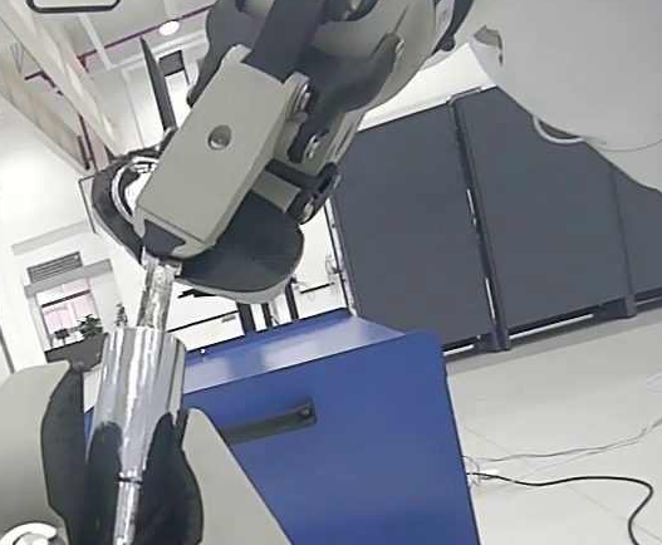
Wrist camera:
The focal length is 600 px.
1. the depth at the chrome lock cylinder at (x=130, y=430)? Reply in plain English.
Measured from the camera, the chrome lock cylinder at (x=130, y=430) is 0.111 m away.
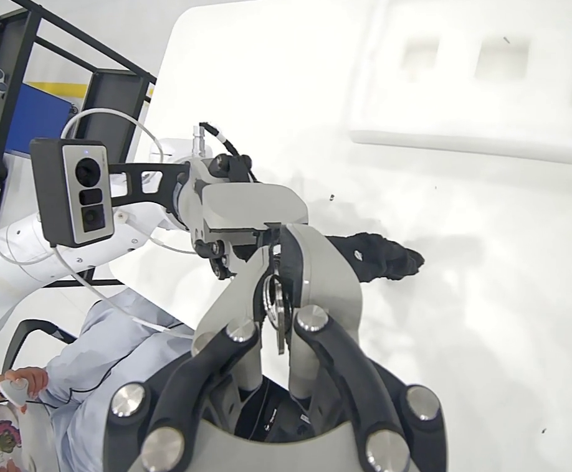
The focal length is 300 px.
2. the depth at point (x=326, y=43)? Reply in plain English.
Measured from the camera, point (x=326, y=43) is 0.461 m away.
